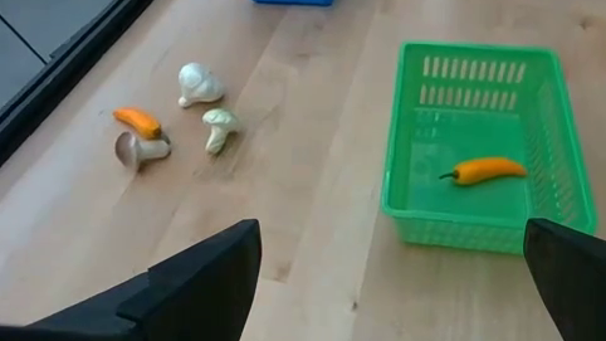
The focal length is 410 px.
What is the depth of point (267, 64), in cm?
38.2
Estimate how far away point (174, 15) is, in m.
0.437
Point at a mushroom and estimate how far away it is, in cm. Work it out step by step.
Position in the image: (219, 118)
Endpoints: (219, 108), (223, 144)
Apparent size = √((223 - 219)² + (144 - 108)²) = 36 px
Real size ≈ 2.8 cm
Depth = focal length · real size / apparent size = 410 · 2.8 / 36 = 31.9 cm
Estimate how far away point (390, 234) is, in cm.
27.2
